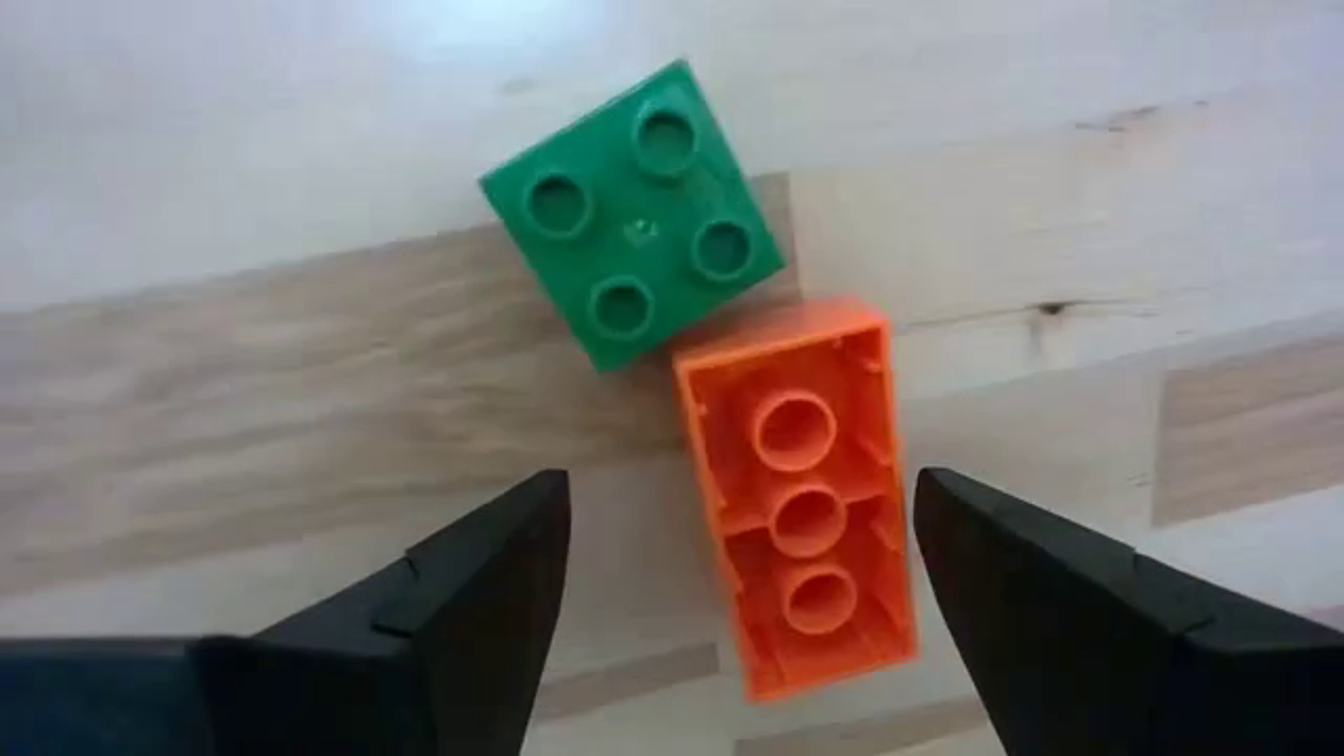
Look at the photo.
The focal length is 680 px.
### Give me the width of the small green block at (x=622, y=202), please.
A: 1.2cm
B: 2.0cm
C: 5.0cm
D: 3.1cm
D

### What is the depth value of the orange studded block at (x=786, y=387)?
A: 10.9cm
B: 15.5cm
A

### Range to the small green block at (x=622, y=202)?
A: 5.1cm
B: 9.2cm
B

